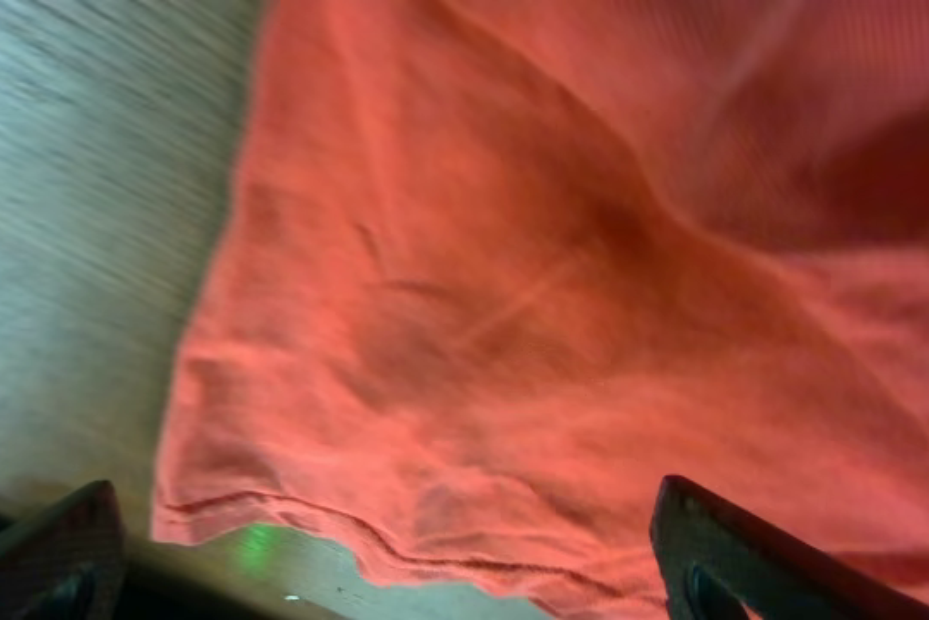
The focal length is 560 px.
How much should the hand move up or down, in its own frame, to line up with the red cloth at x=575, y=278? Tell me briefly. You'd move 34 mm up.
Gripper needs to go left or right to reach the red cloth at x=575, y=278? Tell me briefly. From what I can see, right.
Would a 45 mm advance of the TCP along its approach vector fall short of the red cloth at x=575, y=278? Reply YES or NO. NO.
